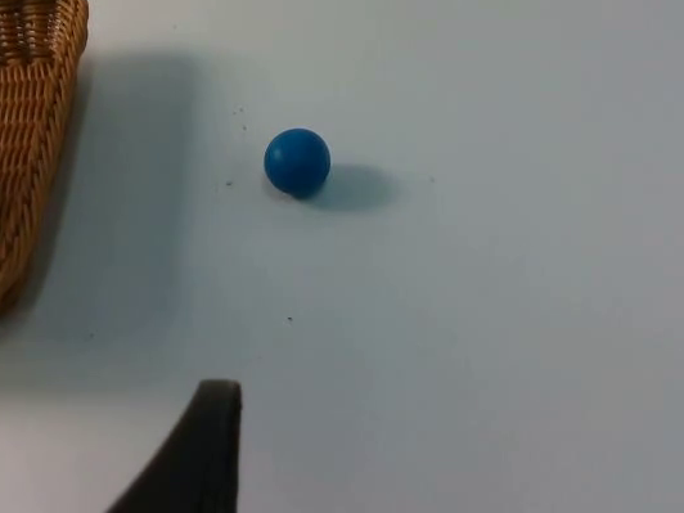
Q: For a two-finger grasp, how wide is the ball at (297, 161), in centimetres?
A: 4.4
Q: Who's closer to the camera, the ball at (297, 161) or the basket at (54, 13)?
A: ball
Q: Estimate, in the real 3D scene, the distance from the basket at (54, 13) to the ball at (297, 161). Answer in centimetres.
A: 25.4
